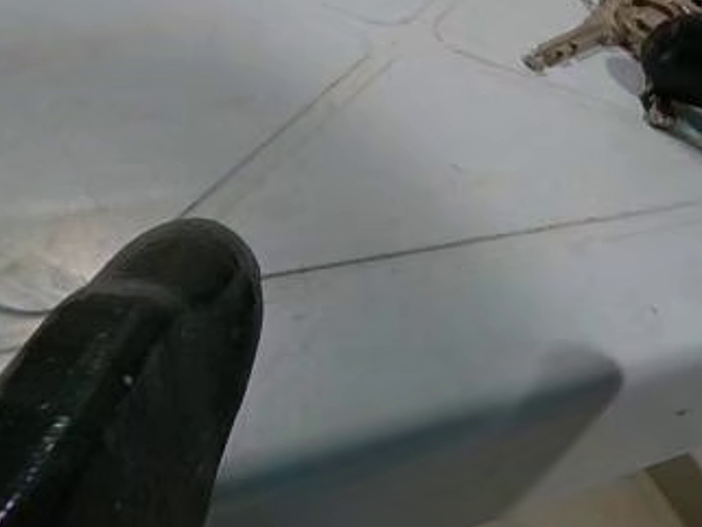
Guess how far the point at (40, 178) is from the lens.
A) 71.1 cm
B) 32.9 cm
C) 153.7 cm
D) 15.2 cm
D
Judging from the image, how far is the point at (40, 178) from the point at (313, 436)?
A) 3.1 cm
B) 6.5 cm
B
For the point at (490, 451) and the point at (195, 337), how much farther from the camera is the first?
A) 2.8 cm
B) 6.1 cm
C) 1.3 cm
D) 13.2 cm
B
